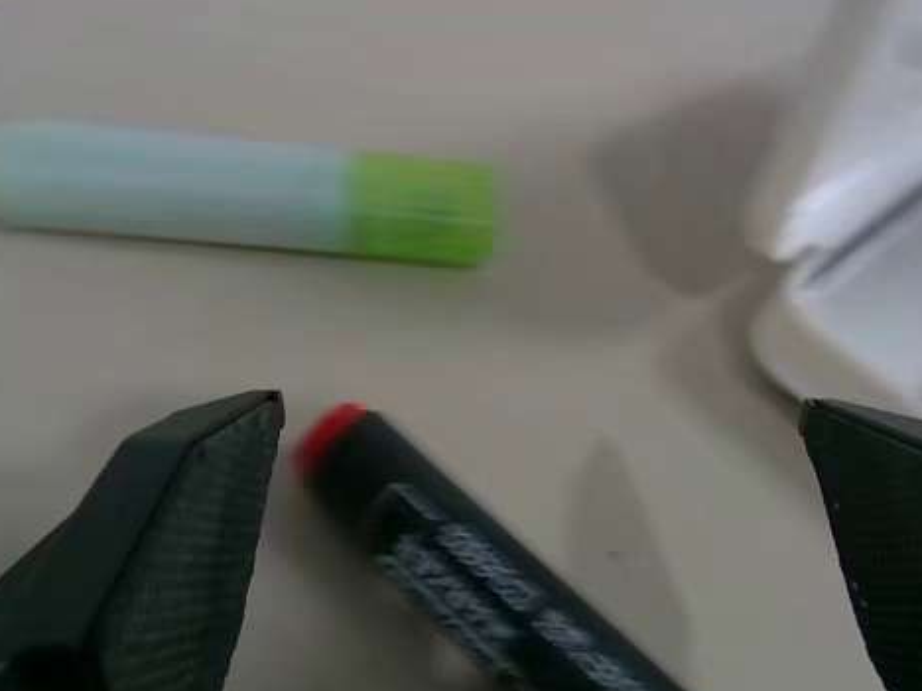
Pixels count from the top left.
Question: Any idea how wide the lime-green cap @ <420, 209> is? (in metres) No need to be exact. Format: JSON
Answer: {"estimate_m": 0.02}

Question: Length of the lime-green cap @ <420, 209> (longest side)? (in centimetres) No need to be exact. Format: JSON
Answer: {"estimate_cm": 3}

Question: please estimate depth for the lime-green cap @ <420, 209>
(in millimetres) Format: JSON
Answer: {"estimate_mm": 173}

